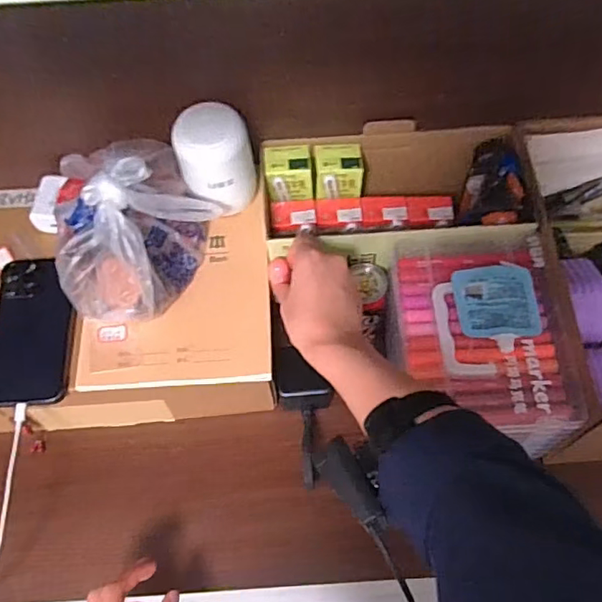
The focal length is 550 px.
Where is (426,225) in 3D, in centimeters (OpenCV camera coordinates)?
(14.0, -7.5, 62.9)

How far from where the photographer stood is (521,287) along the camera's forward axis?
0.524 meters

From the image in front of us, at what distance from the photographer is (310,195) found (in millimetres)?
657

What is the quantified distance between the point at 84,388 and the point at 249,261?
20.9 centimetres

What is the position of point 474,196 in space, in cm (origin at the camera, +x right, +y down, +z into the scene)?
(21.1, -11.7, 69.3)

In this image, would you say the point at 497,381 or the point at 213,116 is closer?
the point at 497,381

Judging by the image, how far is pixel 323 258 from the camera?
500mm

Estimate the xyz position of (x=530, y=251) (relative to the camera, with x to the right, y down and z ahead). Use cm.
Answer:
(22.8, -4.2, 55.4)

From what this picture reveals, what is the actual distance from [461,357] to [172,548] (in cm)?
34.6

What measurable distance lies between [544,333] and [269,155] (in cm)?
34.1

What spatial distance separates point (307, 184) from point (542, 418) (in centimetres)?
35.0

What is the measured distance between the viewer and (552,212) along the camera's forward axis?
68.8 cm

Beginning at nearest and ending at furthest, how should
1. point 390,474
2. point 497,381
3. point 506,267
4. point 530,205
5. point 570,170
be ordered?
point 390,474 < point 497,381 < point 506,267 < point 530,205 < point 570,170

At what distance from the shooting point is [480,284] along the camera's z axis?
1.718ft

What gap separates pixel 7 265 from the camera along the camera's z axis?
2.008 feet

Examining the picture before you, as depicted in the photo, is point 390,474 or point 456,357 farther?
point 456,357

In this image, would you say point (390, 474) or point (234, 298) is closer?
point (390, 474)

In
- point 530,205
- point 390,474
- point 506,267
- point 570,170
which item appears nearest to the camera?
point 390,474

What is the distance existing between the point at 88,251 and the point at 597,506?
590 millimetres

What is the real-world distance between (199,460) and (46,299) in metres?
0.229

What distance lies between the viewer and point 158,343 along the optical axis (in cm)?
55.0

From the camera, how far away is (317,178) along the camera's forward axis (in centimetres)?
63.2

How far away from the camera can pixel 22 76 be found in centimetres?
64.8
